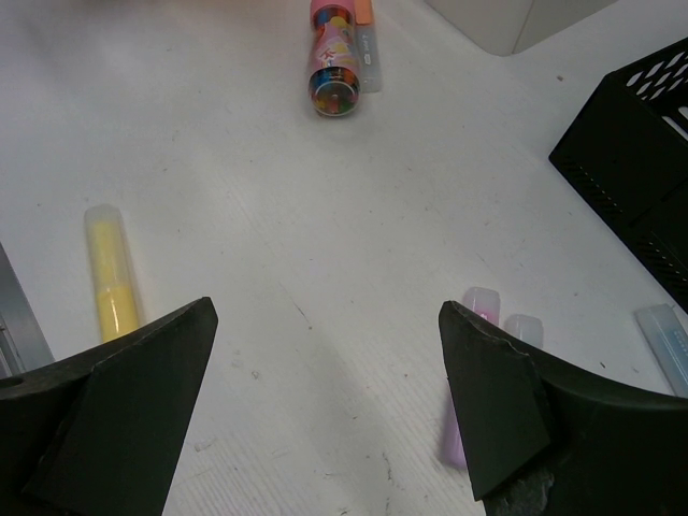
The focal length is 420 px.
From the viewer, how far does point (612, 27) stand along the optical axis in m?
0.419

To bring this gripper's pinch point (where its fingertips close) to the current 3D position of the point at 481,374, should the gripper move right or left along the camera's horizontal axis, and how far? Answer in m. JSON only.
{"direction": "right", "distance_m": 0.041}

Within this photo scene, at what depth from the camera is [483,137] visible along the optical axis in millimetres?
364

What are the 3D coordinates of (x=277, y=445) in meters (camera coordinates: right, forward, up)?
(-0.042, 0.265, -0.114)

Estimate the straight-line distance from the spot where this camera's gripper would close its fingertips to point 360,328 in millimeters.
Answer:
150

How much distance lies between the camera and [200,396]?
10.91 inches

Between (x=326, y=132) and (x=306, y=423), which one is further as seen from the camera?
(x=326, y=132)

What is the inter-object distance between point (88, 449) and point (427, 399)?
0.230 meters

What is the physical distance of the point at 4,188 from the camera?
1.128 feet

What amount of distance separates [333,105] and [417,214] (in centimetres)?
11.9

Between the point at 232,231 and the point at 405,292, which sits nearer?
the point at 405,292

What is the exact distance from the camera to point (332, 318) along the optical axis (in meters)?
0.298

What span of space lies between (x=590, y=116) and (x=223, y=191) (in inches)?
11.15

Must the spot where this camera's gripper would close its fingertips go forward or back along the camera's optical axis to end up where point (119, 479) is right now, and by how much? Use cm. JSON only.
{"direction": "back", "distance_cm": 6.2}

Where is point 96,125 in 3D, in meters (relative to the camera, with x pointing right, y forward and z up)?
(-0.221, 0.371, 0.124)

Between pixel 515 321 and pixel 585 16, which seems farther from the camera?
pixel 585 16

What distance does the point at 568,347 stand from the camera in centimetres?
28.9

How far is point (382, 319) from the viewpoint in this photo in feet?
0.978

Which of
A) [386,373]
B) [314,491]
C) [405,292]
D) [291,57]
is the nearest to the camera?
[314,491]

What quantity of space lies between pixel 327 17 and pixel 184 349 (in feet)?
1.144

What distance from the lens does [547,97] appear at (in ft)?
1.252

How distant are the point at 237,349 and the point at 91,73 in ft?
1.021

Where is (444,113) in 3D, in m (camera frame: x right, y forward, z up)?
(0.089, 0.375, 0.135)

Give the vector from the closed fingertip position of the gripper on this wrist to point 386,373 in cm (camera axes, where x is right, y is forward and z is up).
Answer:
(3.5, 13.4, -5.7)

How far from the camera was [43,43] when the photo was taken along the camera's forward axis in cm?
41.2

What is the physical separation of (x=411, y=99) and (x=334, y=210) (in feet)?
0.444

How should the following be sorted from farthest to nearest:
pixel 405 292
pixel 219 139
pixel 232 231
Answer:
pixel 219 139 > pixel 232 231 > pixel 405 292
